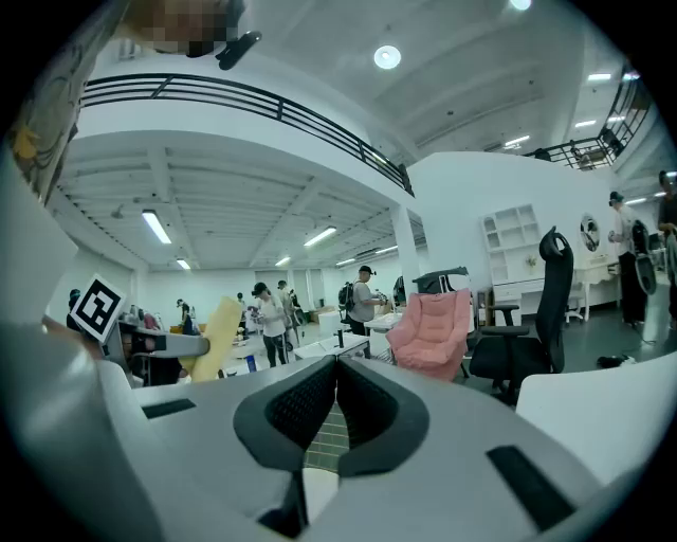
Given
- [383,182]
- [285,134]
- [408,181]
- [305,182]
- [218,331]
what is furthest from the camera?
[408,181]

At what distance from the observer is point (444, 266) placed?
2.813m

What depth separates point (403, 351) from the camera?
3.818ft

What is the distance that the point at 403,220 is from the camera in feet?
8.734

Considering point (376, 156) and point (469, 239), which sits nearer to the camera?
point (469, 239)

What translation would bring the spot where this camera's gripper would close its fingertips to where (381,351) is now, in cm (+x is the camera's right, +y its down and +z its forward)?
(69.0, 127.2, 234.9)

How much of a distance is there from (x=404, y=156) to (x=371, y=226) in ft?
11.242

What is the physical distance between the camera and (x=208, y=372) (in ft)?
0.548

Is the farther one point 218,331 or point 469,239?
point 469,239

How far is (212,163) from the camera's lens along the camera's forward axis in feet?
4.236

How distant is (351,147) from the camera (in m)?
2.303

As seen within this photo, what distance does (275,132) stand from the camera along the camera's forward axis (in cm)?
118.8

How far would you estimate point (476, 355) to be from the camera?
755 millimetres

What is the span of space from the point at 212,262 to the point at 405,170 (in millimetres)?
6359

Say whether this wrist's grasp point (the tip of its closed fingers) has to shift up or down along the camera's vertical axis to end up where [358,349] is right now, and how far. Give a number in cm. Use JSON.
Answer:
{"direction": "down", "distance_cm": 71.4}

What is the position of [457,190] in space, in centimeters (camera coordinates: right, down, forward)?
(233.8, -165.4, 254.4)

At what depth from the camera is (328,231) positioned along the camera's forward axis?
318.1 centimetres

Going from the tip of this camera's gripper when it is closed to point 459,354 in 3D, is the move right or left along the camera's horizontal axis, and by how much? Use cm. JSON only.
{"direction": "right", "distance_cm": 85.6}

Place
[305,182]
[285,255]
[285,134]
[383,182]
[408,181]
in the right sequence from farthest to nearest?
[285,255], [408,181], [383,182], [305,182], [285,134]

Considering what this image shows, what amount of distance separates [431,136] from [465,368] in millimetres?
7099

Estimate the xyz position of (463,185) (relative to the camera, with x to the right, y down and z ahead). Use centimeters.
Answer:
(242.8, -171.3, 243.4)

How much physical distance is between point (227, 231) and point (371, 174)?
3.051 meters

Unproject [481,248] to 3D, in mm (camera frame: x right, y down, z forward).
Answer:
(2512, -435, 2262)

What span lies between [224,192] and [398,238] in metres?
2.864

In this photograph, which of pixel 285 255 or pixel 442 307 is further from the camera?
pixel 285 255

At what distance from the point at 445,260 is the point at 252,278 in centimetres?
565.3

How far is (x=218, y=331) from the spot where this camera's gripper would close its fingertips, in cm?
20.6
